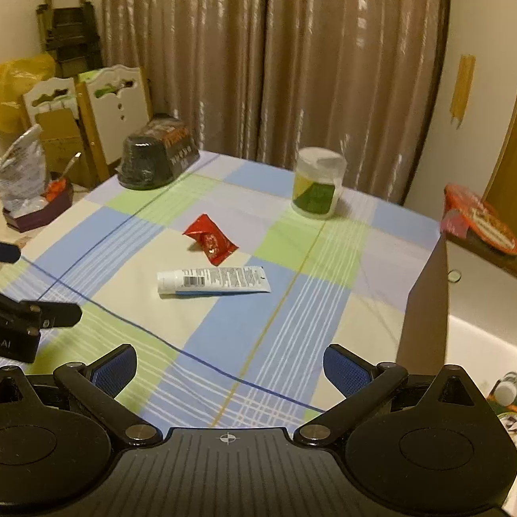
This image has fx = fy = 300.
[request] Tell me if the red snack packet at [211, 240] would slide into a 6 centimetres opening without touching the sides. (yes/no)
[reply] Yes
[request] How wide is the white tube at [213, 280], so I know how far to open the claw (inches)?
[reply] About 1.4 inches across.
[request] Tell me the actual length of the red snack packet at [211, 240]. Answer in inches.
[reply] Approximately 2.7 inches.
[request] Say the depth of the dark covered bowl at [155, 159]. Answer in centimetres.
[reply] It's about 51.0 centimetres away.
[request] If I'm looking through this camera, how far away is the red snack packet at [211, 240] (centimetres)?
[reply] Somewhere near 39.7 centimetres.
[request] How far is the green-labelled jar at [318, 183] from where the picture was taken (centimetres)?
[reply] That's 43.1 centimetres.
